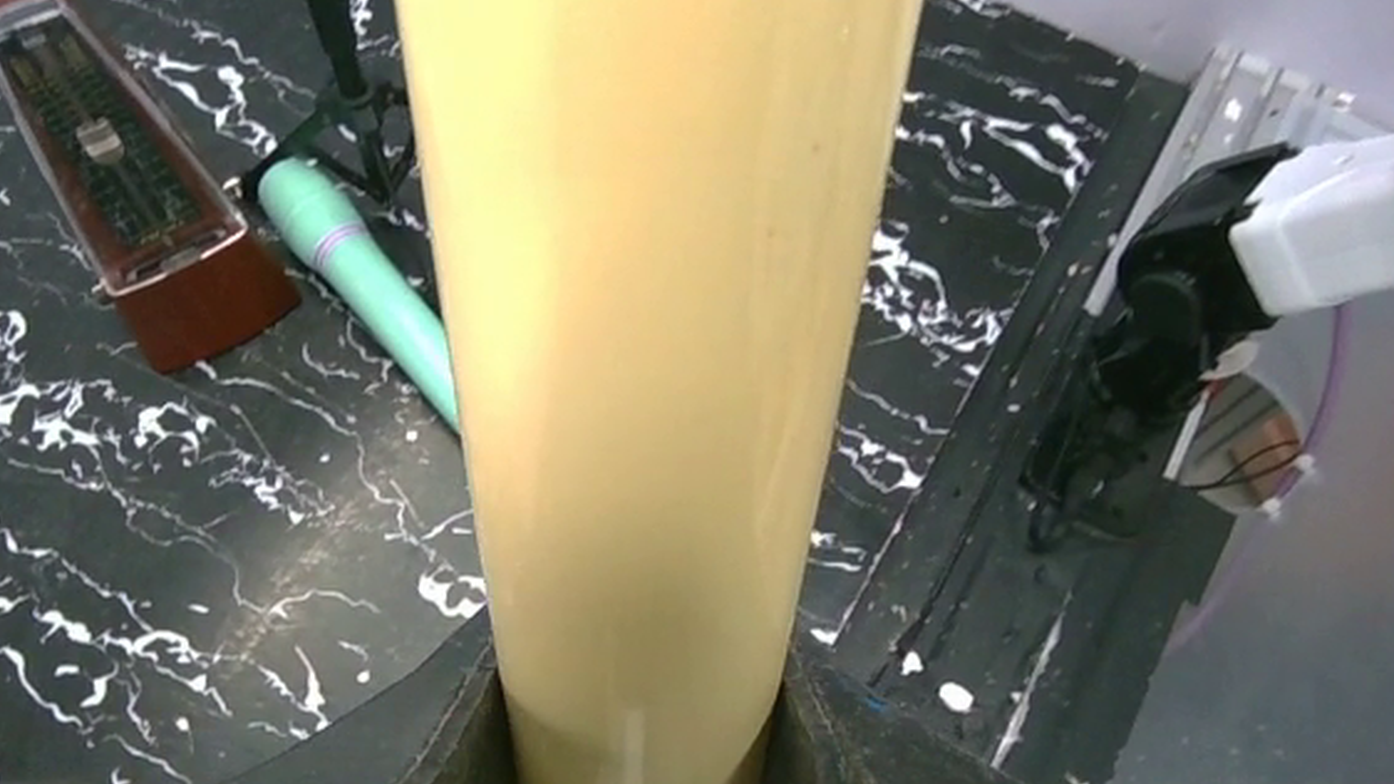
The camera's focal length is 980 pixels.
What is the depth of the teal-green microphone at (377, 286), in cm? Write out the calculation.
True size: about 3.4 cm
Endpoints: (352, 309), (396, 270)
Size in pixels = sqrt((396 - 352)^2 + (309 - 270)^2) = 59 px
Distance from the camera = focal length * true size / size in pixels = 980 * 3.4 / 59 = 56.5 cm
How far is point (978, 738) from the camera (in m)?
0.496
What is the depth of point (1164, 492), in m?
0.551
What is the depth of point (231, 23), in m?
0.656
